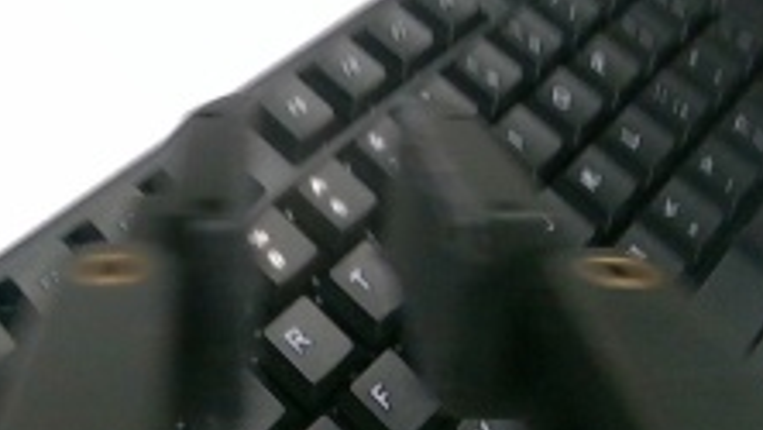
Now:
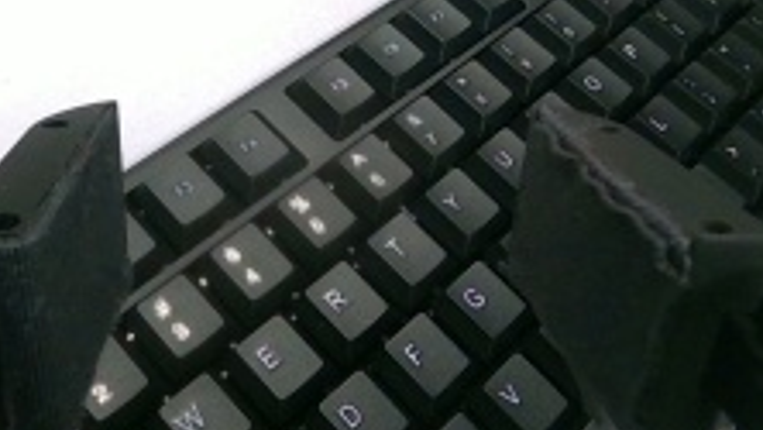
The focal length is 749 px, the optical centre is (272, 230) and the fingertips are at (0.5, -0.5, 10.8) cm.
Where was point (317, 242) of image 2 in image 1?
[277, 277]
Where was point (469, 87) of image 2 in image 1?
[433, 105]
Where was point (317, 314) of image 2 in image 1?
[279, 355]
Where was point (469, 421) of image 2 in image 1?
out of view
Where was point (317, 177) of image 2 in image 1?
[276, 206]
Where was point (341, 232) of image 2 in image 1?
[303, 265]
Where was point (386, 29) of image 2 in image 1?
[347, 46]
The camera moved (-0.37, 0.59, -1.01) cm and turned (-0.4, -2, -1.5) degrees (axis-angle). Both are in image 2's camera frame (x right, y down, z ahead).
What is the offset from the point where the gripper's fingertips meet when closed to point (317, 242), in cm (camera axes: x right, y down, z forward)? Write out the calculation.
Match in image 1: (277, 277)
Lens distortion: small
Corrected for the turn = (277, 277) rotated by (0.4, 2, 1.5) degrees = (302, 272)
Shift in y = 272 − 242 = 30 px
Pixels from centre = 272 − 230 = 42 px
Depth = (focal length × move down − pixels from centre × move ahead) / shift = (749 × 0.59 − 42 × (-1.01)) / 30 = (441.91 − (-42.42)) / 30 = 484.33 / 30 = 16.1 cm
Right of the camera = (x − centre x) × depth / focal length = (317 − 272) × 16.1 / 749 = 1.0 cm
Down from the camera = (y − centre y) × depth / focal length = (242 − 230) × 16.1 / 749 = 0.3 cm
Offset = (right, down, depth) − fingertips = (1.0, 0.3, 16.1) − (0.5, -0.5, 10.8) = (0.5, 0.8, 5.3) cm
Between the fingers? no
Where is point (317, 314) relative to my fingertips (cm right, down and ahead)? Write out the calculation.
Match in image 1: (279, 355)
Lens distortion: small
Corrected for the turn = (279, 355) rotated by (0.4, 2, 1.5) degrees = (302, 350)
Shift in y = 350 − 314 = 36 px
Pixels from centre = 350 − 230 = 120 px
Depth = (focal length × move down − pixels from centre × move ahead) / shift = (749 × 0.59 − 120 × (-1.01)) / 36 = (441.91 − (-121.2)) / 36 = 563.11 / 36 = 15.6 cm
Right of the camera = (x − centre x) × depth / focal length = (317 − 272) × 15.6 / 749 = 0.9 cm
Down from the camera = (y − centre y) × depth / focal length = (314 − 230) × 15.6 / 749 = 1.7 cm
Offset = (right, down, depth) − fingertips = (0.9, 1.7, 15.6) − (0.5, -0.5, 10.8) = (0.4, 2.2, 4.8) cm
Between the fingers? no
